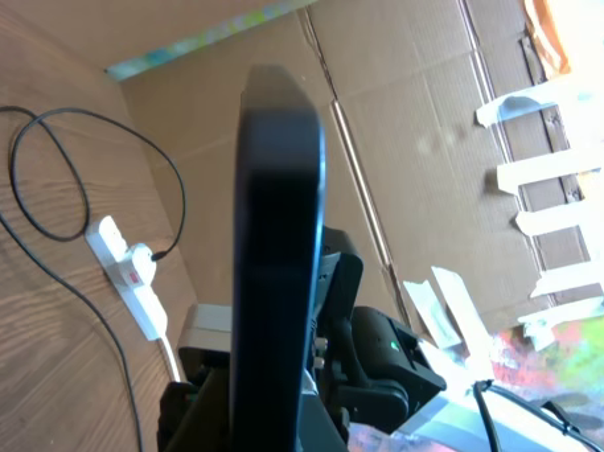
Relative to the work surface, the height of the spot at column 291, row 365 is 11 inches.
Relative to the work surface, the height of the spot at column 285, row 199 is 11 inches.
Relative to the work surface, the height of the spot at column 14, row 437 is 0 inches.
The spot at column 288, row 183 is 11 inches above the work surface.
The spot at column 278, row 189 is 11 inches above the work surface.
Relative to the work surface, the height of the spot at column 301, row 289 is 11 inches.
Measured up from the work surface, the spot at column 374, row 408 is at 12 inches.
